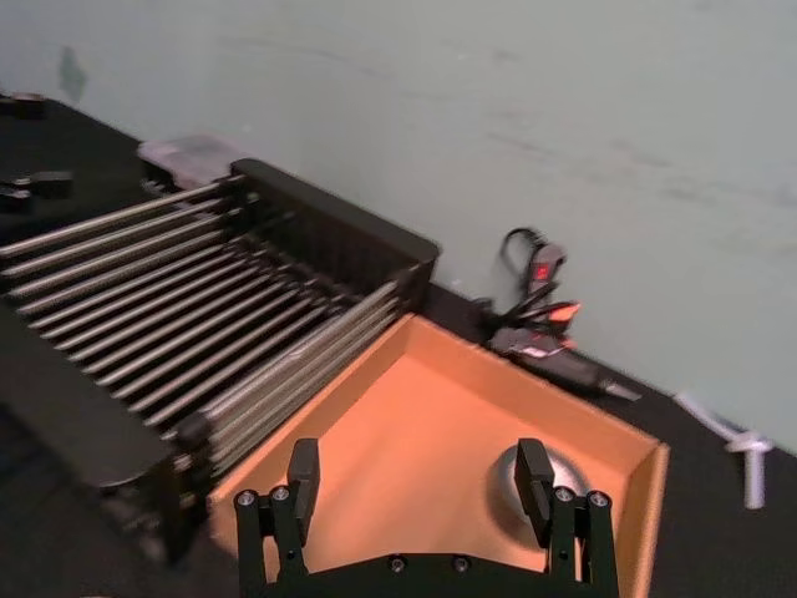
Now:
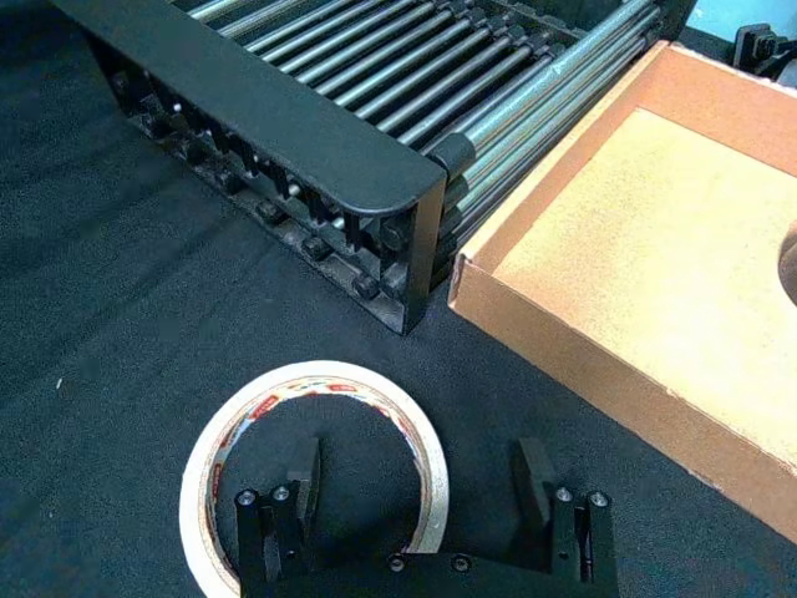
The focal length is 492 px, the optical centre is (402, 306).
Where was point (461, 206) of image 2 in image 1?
[216, 458]
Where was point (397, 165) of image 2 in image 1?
[137, 445]
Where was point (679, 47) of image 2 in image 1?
[420, 319]
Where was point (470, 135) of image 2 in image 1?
[213, 412]
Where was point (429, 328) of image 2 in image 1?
[193, 560]
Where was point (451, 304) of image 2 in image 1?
[216, 534]
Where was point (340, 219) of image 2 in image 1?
hidden
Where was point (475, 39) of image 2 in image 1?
[283, 300]
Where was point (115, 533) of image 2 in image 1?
out of view
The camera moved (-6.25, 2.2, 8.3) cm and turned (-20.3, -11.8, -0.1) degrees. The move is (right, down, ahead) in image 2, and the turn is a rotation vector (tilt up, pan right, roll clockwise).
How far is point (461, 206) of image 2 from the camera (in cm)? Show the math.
Same point in image 1: (216, 458)
Lens distortion: small
Without the rotation = (216, 458) rotated by (20.3, 11.8, 0.1) degrees = (331, 275)
Disparity in x = 331 - 461 = -130 px
Pixels from centre = 331 - 402 = -71 px
Depth = (focal length * move right - pixels from centre * move ahead) / disparity = (492 * (-6.25) - (-71) * 8.3) / (-130) = (-3075 - (-589.3)) / (-130) = -2485.7 / (-130) = 19.1 cm
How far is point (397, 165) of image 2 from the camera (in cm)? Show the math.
Same point in image 1: (137, 445)
Lens distortion: small
Without the rotation = (137, 445) rotated by (20.3, 11.8, 0.1) degrees = (263, 262)
Disparity in x = 263 - 397 = -134 px
Pixels from centre = 263 - 402 = -139 px
Depth = (focal length * move right - pixels from centre * move ahead) / disparity = (492 * (-6.25) - (-139) * 8.3) / (-134) = (-3075 - (-1153.7)) / (-134) = -1921.3 / (-134) = 14.3 cm
